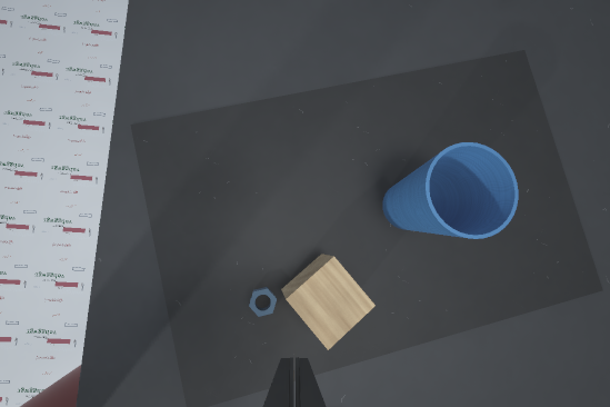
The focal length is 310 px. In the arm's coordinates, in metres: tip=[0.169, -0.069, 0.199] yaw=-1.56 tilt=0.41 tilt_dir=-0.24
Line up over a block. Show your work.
Block: pixel (327, 299)
Spot straight below the gripper: (273, 291)
Offset right in the image: about 0.046 m
Offset up in the image: about 0.002 m
Image right, in the arm's axes = (cos(yaw), sin(yaw)) = (cos(-1.56), sin(-1.56)) = (0.011, -1.000)
Image up, in the arm's axes = (-sin(yaw), cos(yaw)) = (1.000, 0.011)
Move = offset right * image right + offset up * image up = 0.046 * (0.011, -1.000) + 0.002 * (1.000, 0.011) = (0.003, -0.046) m
Goal = tip + move = (0.169, -0.069) + (0.003, -0.046) = (0.172, -0.115) m
Distance to move = sqrt(0.003^2 + (-0.046)^2) = 0.046 m
Lined up before moving (within 0.02 m)? 0.046 >= 0.02, so no
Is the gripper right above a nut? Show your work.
Nut: pixel (266, 309)
Spot straight below the gripper: (273, 291)
Offset right in the image: about -0.008 m
Offset up in the image: about -0.017 m
Image right, in the arm's axes = (cos(yaw), sin(yaw)) = (cos(-1.56), sin(-1.56)) = (0.011, -1.000)
Image up, in the arm's axes = (-sin(yaw), cos(yaw)) = (1.000, 0.011)
Move = offset right * image right + offset up * image up = -0.008 * (0.011, -1.000) + (-0.017) * (1.000, 0.011) = (-0.017, 0.008) m
Goal = tip + move = (0.169, -0.069) + (-0.017, 0.008) = (0.152, -0.061) m
Distance to move = sqrt((-0.017)^2 + 0.008^2) = 0.019 m
Lined up (within 0.02 m)? 0.019 < 0.02, so yes
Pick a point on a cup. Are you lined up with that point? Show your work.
Cup: pixel (456, 194)
Spot straight below the gripper: (273, 291)
Offset right in the image: about 0.180 m
Offset up in the image: about 0.100 m
Image right, in the arm's axes = (cos(yaw), sin(yaw)) = (cos(-1.56), sin(-1.56)) = (0.011, -1.000)
Image up, in the arm's axes = (-sin(yaw), cos(yaw)) = (1.000, 0.011)
Move = offset right * image right + offset up * image up = 0.180 * (0.011, -1.000) + 0.100 * (1.000, 0.011) = (0.102, -0.179) m
Goal = tip + move = (0.169, -0.069) + (0.102, -0.179) = (0.271, -0.248) m
Distance to move = sqrt(0.102^2 + (-0.179)^2) = 0.206 m
Lined up (within 0.02 m)? 0.206 >= 0.02, so no
